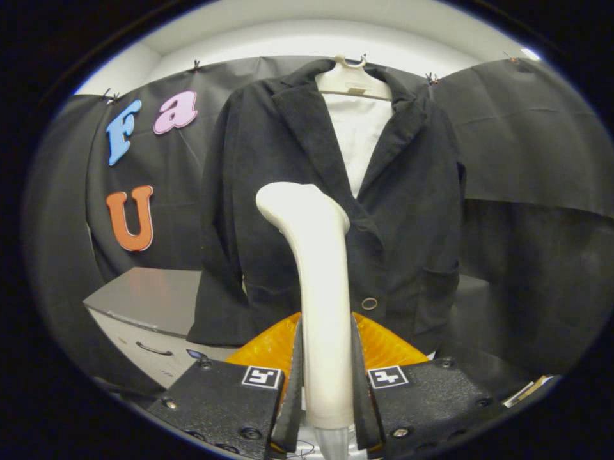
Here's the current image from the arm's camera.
> farther from camera: the surface at (407, 121) or the surface at (314, 273)?
It would be the surface at (407, 121).
> The surface at (427, 263) — depth?
271 millimetres from the camera.
> From the camera, how far is the surface at (436, 282)?
Approximately 272 millimetres.
> Which of the surface at (265, 149) and the surface at (213, 210) is at the front, depth-wise?
The surface at (265, 149) is the nearer one.
> Tell me the distance from the camera to the surface at (230, 156).
248 millimetres or so.
